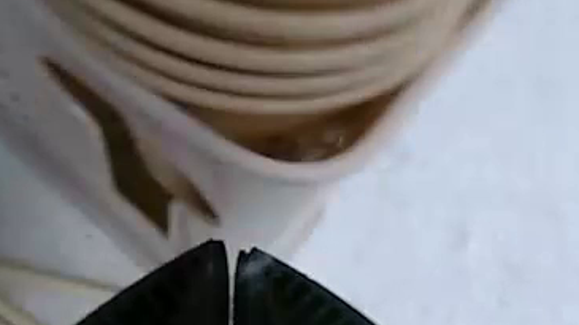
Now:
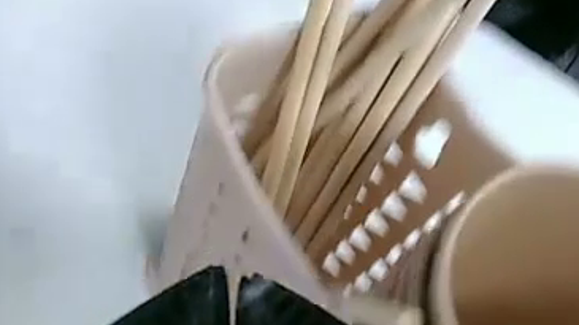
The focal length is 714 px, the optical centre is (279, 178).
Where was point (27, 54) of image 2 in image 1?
out of view
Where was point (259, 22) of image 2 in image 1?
out of view
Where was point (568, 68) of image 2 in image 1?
out of view
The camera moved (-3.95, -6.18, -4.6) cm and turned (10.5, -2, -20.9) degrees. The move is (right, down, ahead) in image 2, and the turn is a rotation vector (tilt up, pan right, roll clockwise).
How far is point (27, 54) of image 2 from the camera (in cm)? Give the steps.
In image 1: out of view, so can't triangulate
Depth by eye: about 35.2 cm
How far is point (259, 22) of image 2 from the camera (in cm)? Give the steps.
In image 1: out of view, so can't triangulate
Depth by eye: about 40.4 cm
